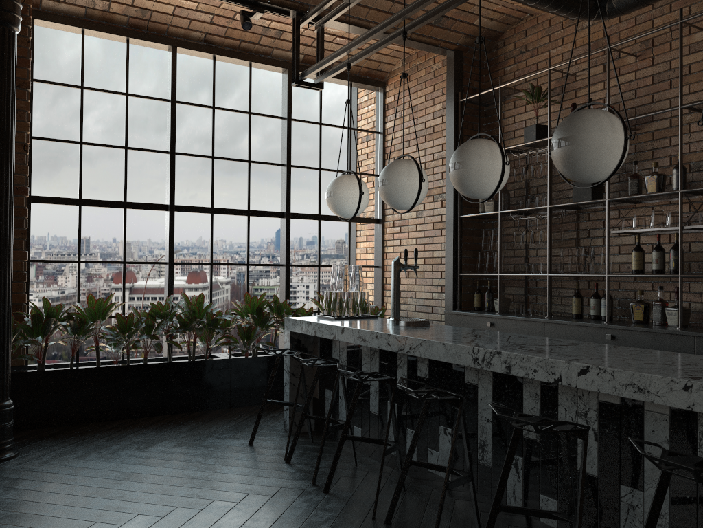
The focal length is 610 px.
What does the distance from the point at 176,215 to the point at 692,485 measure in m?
4.93

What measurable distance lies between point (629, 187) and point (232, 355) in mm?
3824

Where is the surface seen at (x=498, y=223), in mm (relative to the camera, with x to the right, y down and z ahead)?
(1469, -408, 6074)

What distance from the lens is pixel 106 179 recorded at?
18.5 feet

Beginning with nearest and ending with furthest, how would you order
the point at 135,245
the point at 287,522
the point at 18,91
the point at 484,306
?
the point at 287,522 → the point at 18,91 → the point at 135,245 → the point at 484,306

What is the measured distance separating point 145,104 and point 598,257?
4293mm

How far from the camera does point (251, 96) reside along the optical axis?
637cm

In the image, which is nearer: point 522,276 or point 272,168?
point 522,276

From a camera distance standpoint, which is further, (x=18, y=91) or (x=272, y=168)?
(x=272, y=168)

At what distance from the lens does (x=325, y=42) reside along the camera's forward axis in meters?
6.37

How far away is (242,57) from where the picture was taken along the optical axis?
6234 mm

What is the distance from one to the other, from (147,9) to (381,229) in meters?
3.31

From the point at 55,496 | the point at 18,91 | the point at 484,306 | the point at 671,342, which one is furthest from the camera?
the point at 484,306

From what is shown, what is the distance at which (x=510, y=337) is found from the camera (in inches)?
135

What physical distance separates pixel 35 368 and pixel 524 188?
4633 millimetres

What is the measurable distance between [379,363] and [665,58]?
316cm

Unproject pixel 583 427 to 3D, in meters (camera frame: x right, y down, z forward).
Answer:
(0.84, 0.59, 2.21)

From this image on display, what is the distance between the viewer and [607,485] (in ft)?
8.33

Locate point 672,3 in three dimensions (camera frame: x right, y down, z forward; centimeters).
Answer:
(241, -195, 456)

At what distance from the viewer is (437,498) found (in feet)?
11.2

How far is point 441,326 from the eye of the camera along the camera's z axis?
13.4 feet

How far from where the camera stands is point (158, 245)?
5.86m

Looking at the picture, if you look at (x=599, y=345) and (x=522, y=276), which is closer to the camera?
(x=599, y=345)
